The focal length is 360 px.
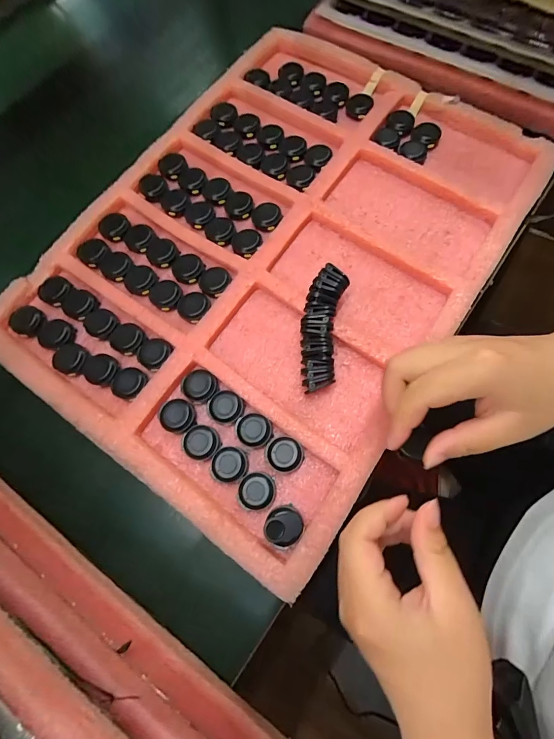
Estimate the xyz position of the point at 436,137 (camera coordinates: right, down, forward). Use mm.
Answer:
(174, -251, 388)

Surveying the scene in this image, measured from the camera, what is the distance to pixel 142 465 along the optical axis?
0.295m

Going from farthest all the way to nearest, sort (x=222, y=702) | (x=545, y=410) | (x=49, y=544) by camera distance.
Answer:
(x=49, y=544) > (x=222, y=702) > (x=545, y=410)

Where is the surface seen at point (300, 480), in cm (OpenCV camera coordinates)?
(2.0, 9.1, 29.8)

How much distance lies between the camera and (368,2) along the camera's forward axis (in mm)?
403

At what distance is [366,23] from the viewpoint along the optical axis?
16.51 inches

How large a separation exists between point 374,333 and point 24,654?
31.1cm

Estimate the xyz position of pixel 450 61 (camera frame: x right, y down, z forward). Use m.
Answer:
(0.194, -0.343, 0.399)

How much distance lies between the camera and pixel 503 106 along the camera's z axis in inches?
15.65

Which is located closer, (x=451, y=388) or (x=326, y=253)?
(x=451, y=388)

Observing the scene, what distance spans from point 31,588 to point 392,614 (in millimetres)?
206

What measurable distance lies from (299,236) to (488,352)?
9.16 inches

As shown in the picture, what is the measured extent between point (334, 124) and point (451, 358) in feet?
1.052

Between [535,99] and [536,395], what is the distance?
1.220 feet

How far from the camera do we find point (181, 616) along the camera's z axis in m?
0.295

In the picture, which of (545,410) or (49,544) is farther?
(49,544)

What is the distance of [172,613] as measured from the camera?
11.62 inches

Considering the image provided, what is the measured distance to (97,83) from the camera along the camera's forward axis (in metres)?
0.919

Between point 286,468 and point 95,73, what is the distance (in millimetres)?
1113

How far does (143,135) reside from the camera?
1.038 metres

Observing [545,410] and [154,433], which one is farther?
[154,433]

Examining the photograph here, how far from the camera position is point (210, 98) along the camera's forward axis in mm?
422

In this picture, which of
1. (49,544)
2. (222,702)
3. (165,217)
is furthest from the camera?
(165,217)
